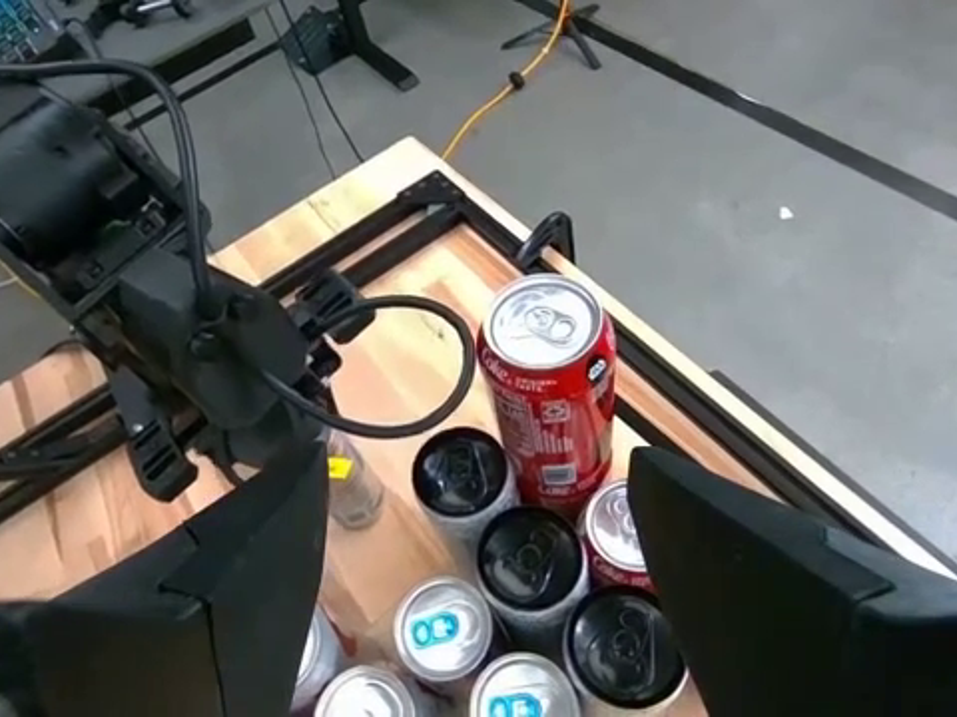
teleop check: sideways distance from claw to the tall red can seen at [545, 341]?
1. right 3.8 centimetres
2. left 3.8 centimetres
1. right 3.8 centimetres

Where is the lid seen at [531, 548] vertically relative to where my hand is pointing, in the wrist camera image?
1. down 14.9 centimetres
2. up 14.9 centimetres
1. down 14.9 centimetres

What advance is still needed to bring the fingertips level with the lid seen at [531, 548]?
1. 8.8 centimetres
2. 17.6 centimetres
2. 17.6 centimetres

Is the lid seen at [531, 548] leftward or rightward of the gripper?
1. left
2. right
2. right

